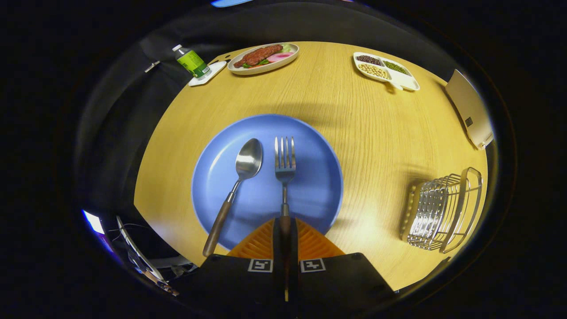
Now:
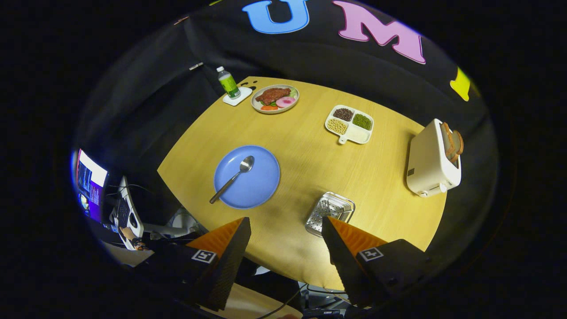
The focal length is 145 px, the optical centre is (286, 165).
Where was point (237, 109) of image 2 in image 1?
[210, 85]
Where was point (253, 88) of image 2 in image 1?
[227, 60]
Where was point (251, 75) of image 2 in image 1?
[221, 54]
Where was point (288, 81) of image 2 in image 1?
[272, 43]
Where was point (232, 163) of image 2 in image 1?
[219, 165]
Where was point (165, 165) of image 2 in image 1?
[138, 192]
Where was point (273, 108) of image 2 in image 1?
[266, 65]
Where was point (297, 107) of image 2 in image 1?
[302, 59]
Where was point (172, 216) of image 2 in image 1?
hidden
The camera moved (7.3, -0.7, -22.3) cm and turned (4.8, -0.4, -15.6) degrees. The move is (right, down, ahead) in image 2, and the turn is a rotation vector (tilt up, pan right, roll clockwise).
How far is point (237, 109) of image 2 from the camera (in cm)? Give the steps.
Match in image 1: (210, 85)
Lens distortion: too large to triangulate
Estimated depth ≈ 56.2 cm
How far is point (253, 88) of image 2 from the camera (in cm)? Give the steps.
Match in image 1: (227, 60)
Lens distortion: too large to triangulate
Estimated depth ≈ 62.5 cm
